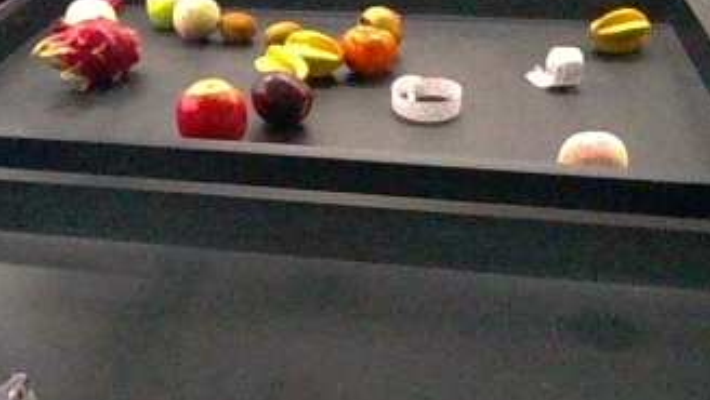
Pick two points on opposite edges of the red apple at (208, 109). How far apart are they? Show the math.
Physical size ~ 8.6 cm
Endpoints: (178, 109), (245, 109)
Size in the image = 245 - 178 = 67 px
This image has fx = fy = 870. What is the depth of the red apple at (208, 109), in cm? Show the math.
Distance = focal length * physical size / size in the image = 870 * 8.6 / 67 = 111.7 cm
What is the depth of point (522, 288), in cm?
83.9
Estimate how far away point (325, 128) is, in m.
1.155
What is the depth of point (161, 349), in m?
0.777
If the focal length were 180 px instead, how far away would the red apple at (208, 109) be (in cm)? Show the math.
Distance = focal length * physical size / size in the image = 180 * 8.6 / 67 = 23.1 cm
